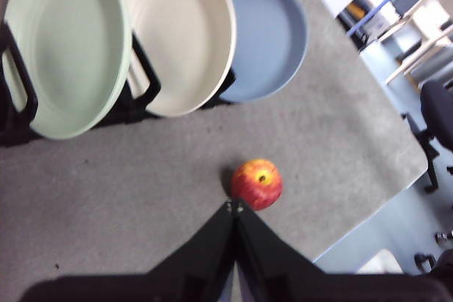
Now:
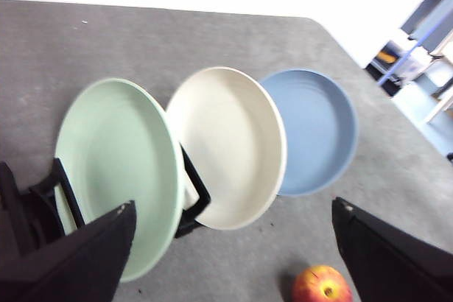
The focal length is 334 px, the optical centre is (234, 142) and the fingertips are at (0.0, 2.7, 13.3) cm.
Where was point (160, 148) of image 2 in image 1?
[109, 18]
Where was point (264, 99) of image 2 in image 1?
out of view
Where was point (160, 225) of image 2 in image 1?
[101, 95]
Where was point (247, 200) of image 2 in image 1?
[195, 93]
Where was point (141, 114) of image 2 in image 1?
out of view
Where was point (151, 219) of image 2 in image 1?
[95, 88]
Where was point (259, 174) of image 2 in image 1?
[208, 69]
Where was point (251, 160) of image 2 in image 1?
[202, 56]
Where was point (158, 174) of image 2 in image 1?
[107, 44]
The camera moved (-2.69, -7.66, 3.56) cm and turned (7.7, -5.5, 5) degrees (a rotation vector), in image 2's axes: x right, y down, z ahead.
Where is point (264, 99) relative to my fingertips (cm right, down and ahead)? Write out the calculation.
Match in image 1: out of view, so can't triangulate
Depth ≈ 35.2 cm
Right of the camera = (x − centre x) × depth ÷ focal length = (264 − 234) × 35.2 ÷ 334 = 3.2 cm
Down from the camera = (y − centre y) × depth ÷ focal length = (99 − 142) × 35.2 ÷ 334 = -4.5 cm
From the fingertips = (right, down, depth) − fingertips = (3.2, -4.5, 35.2) − (0.0, 2.7, 13.3) = (3.2, -7.2, 21.9) cm
Would closing now pinch that exact spot? no
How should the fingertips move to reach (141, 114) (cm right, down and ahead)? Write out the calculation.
Match in image 1: out of view, so can't triangulate
Depth ≈ 33.5 cm
Right of the camera = (x − centre x) × depth ÷ focal length = (141 − 234) × 33.5 ÷ 334 = -9.3 cm
Down from the camera = (y − centre y) × depth ÷ focal length = (114 − 142) × 33.5 ÷ 334 = -2.8 cm
From the fingertips = (right, down, depth) − fingertips = (-9.3, -2.8, 33.5) − (0.0, 2.7, 13.3) = (-9.3, -5.5, 20.2) cm
Would closing now pinch that exact spot? no
